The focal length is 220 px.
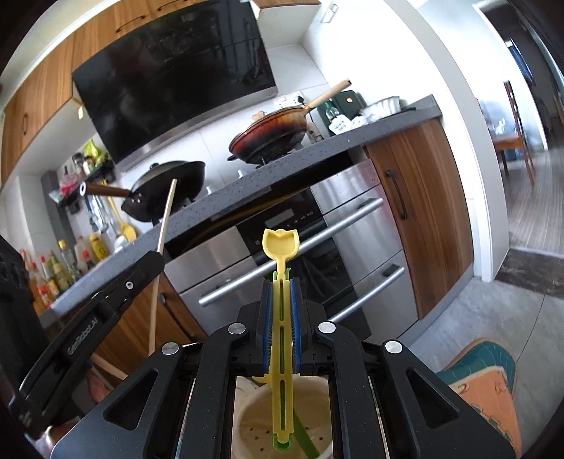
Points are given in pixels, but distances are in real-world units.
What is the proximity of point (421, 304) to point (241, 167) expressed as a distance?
98.0cm

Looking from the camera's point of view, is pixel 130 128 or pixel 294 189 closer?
pixel 294 189

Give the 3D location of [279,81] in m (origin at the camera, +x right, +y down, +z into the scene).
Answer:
(-0.019, -0.851, 1.000)

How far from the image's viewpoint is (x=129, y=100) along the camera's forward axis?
2.159 ft

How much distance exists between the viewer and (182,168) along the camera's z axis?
2.061 ft

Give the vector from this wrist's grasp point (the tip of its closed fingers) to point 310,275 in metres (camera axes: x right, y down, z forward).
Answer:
(0.068, 0.068, 0.397)

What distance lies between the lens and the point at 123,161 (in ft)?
2.651

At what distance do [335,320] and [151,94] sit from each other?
44.52 inches

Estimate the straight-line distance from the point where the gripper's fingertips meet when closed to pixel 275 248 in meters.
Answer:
0.034

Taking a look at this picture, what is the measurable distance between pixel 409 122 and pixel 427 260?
461 mm

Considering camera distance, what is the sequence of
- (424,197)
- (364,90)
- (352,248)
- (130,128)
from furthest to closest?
(364,90)
(130,128)
(424,197)
(352,248)

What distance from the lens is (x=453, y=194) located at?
0.635 m

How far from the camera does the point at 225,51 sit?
2.336 ft

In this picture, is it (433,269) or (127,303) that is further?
(433,269)

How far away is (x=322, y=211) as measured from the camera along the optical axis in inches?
20.23

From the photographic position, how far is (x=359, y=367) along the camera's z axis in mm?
59

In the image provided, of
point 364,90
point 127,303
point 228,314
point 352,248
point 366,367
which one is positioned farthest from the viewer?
point 364,90

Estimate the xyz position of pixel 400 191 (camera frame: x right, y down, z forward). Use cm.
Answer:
(34.7, -12.3, 56.5)

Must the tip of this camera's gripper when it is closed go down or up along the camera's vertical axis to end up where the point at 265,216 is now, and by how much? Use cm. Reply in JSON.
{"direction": "up", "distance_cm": 7.4}

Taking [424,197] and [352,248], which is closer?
[352,248]

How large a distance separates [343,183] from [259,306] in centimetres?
48.0

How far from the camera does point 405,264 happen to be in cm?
59.6

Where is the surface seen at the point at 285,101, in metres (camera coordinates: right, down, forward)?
(0.017, -0.704, 1.014)

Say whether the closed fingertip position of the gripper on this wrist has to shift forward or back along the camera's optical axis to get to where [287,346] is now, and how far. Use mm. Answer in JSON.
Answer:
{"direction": "back", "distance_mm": 28}

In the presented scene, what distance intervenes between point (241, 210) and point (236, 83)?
738mm

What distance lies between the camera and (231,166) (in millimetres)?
999

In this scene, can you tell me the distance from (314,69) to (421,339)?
1506 mm
